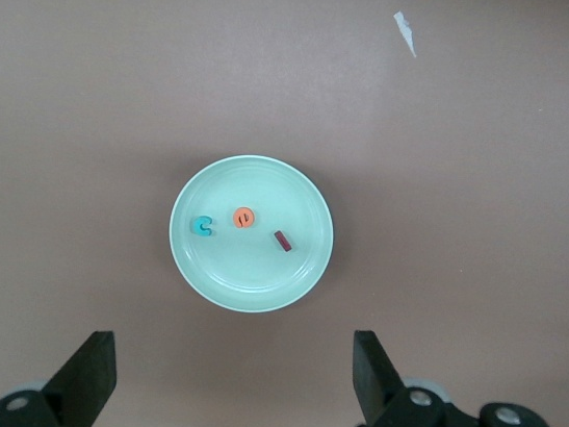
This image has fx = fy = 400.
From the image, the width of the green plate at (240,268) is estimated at 20 cm.
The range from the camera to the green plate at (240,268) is 52 cm.
